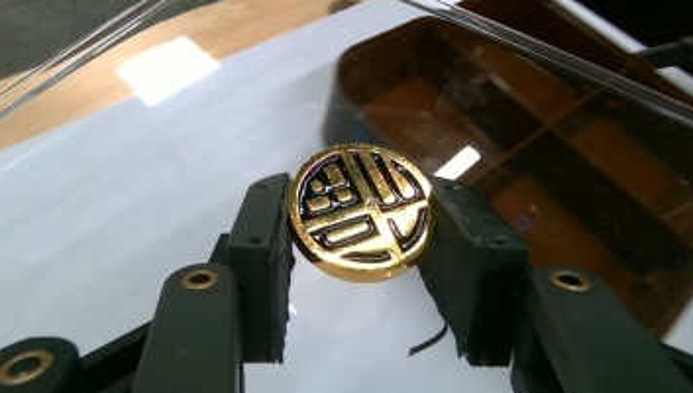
the spot at (236,256) compared to the spot at (584,232), nearer: the spot at (236,256)
the spot at (489,280) vs the spot at (629,268) nearer: the spot at (489,280)
more distant: the spot at (570,48) or the spot at (501,256): the spot at (570,48)
the spot at (605,203) distance from viewpoint: 33.0 centimeters
spatial distance the spot at (629,268) to the spot at (501,256): 30.9 centimeters
